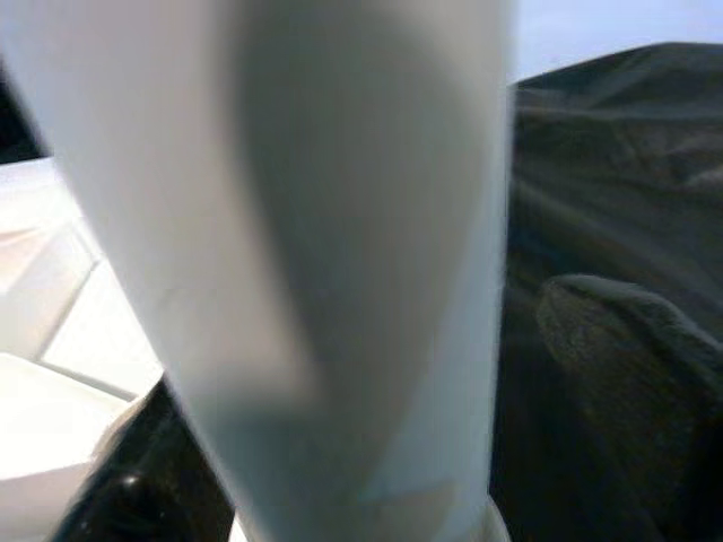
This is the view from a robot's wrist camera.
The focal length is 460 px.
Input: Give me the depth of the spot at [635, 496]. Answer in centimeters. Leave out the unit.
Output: 7.3
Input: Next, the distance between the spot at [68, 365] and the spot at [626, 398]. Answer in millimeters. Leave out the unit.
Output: 234
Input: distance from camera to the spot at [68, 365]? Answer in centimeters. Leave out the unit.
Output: 21.8
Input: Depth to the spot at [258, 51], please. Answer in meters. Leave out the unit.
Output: 0.091
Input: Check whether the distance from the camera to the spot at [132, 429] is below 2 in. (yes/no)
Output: no
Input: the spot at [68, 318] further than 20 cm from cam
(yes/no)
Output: yes
